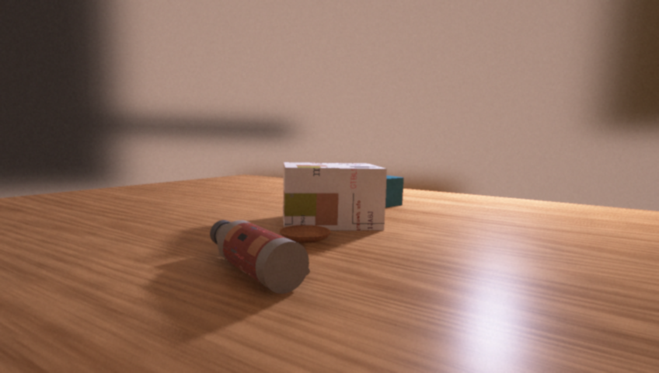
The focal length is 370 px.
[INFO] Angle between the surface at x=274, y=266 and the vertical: 0 degrees
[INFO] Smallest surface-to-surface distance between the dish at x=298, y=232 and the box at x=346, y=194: 0.4cm
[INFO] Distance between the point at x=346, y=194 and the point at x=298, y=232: 9.1cm
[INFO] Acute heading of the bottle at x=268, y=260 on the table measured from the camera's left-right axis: 52 degrees
